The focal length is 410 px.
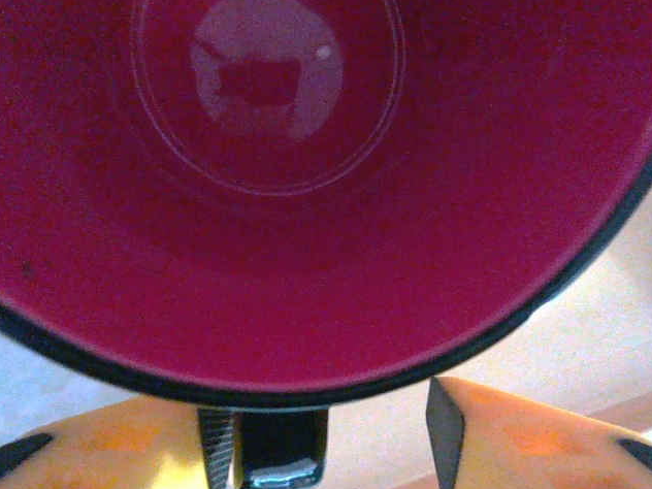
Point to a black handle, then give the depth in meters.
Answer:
[270, 446], 0.062 meters

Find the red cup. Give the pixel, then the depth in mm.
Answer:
[307,152], 118 mm

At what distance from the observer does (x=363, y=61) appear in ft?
0.372

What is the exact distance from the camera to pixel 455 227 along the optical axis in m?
0.068

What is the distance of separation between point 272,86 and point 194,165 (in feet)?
0.102

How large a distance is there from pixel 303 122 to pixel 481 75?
5.2cm

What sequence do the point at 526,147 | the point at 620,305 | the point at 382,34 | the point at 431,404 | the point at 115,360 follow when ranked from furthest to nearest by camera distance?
the point at 620,305 > the point at 382,34 > the point at 431,404 > the point at 526,147 > the point at 115,360

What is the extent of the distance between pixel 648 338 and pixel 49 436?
0.213 m

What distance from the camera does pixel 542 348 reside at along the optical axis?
16.5 cm

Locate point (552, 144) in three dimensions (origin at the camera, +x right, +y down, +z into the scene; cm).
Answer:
(3.4, -1.5, 6.0)

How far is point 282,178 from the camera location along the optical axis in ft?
0.389

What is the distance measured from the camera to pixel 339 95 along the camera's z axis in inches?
4.54

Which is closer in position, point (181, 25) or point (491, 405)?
point (491, 405)

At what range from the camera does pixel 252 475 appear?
0.208 ft

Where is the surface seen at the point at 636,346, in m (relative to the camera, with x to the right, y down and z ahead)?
(0.134, 0.044, 0.173)

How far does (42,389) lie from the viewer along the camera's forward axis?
0.141 meters

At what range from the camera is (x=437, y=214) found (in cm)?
7.4

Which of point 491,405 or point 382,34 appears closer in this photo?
point 491,405

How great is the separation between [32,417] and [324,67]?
6.13 inches
